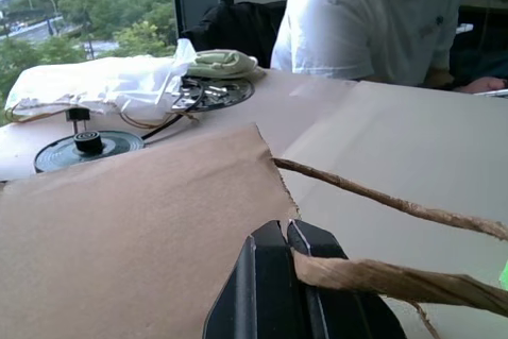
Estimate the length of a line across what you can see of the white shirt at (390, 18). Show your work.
Actual size ≈ 38.3 cm
Opposite edges: (287, 9), (456, 25)
Apparent size = sqrt((456 - 287)^2 + (25 - 9)^2) = 170 px
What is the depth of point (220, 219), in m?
0.141
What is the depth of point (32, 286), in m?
0.142
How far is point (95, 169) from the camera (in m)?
0.193
